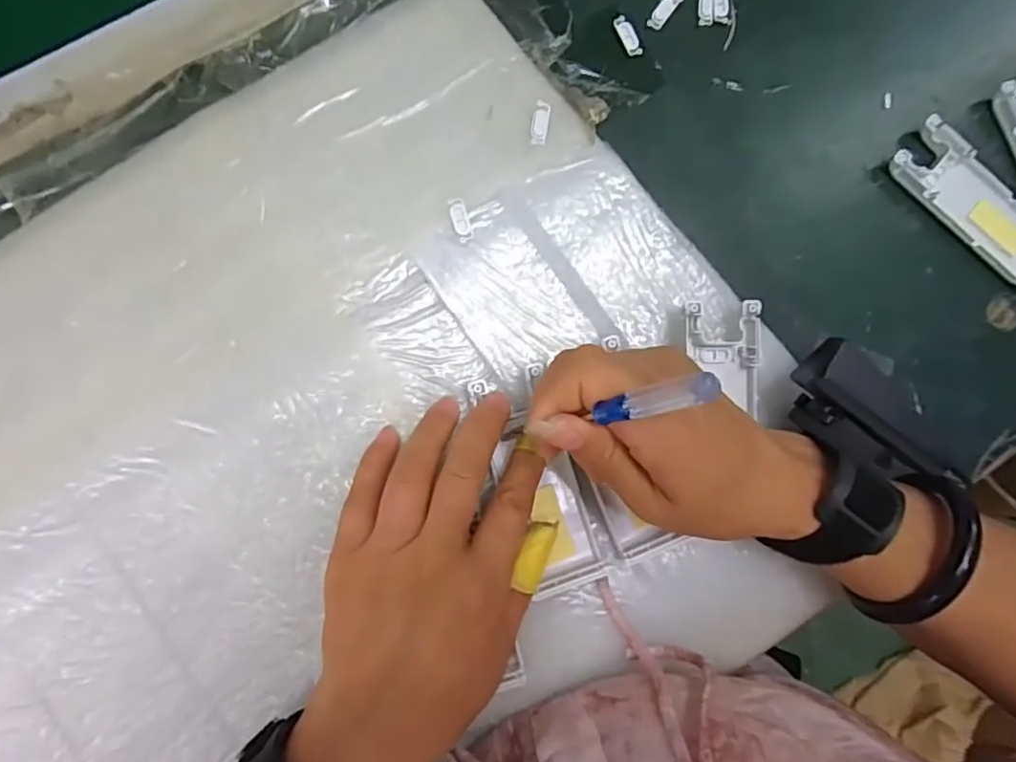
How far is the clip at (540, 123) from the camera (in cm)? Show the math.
Edge pixels: (543, 101), (537, 145)
Real span ≈ 2.3 cm
Span in the image = sqrt((543 - 537)^2 + (145 - 101)^2) = 44 px
Focal length ≈ 600 px
Distance = focal length * real span / span in the image = 600 * 2.3 / 44 = 31.4 cm
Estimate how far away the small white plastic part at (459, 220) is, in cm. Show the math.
Edge pixels: (455, 199), (466, 241)
Real span ≈ 2.2 cm
Span in the image = sqrt((466 - 455)^2 + (241 - 199)^2) = 43 px
Distance = focal length * real span / span in the image = 600 * 2.2 / 43 = 30.7 cm
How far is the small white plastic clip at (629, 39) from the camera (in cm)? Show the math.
Edge pixels: (618, 16), (638, 56)
Real span ≈ 2.6 cm
Span in the image = sqrt((638 - 618)^2 + (56 - 16)^2) = 45 px
Distance = focal length * real span / span in the image = 600 * 2.6 / 45 = 34.7 cm
